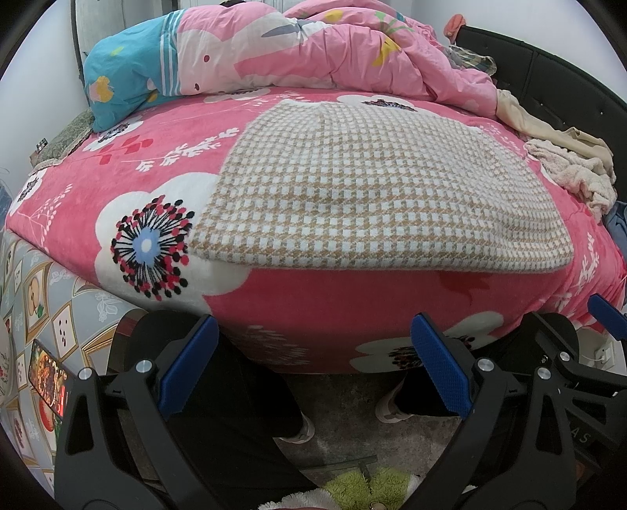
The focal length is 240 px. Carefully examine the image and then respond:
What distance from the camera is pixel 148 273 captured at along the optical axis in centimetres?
23.5

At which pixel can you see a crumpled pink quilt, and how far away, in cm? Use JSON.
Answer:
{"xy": [314, 51], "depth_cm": 45.0}

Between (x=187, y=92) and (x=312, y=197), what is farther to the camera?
(x=187, y=92)

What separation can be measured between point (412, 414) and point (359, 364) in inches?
9.56

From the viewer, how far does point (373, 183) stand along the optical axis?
22.0 cm

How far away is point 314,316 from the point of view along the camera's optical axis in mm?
241

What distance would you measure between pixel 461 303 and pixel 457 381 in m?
0.209

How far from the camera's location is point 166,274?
23.4cm

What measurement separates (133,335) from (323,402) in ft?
1.747

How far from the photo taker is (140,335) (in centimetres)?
19.5

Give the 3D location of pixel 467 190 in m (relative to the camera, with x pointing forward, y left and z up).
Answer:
(0.215, -0.162, 0.063)

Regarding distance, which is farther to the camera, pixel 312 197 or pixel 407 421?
pixel 407 421

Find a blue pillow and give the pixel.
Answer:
(117, 79)

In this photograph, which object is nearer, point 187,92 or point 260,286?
point 260,286

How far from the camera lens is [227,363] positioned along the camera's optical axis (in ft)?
0.800

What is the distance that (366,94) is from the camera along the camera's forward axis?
0.529 metres

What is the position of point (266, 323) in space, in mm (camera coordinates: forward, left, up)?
(249, 52, -79)

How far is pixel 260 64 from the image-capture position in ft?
1.554

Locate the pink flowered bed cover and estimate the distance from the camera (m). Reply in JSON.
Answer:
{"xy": [117, 176], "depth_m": 0.308}

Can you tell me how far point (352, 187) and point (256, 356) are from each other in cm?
30.1
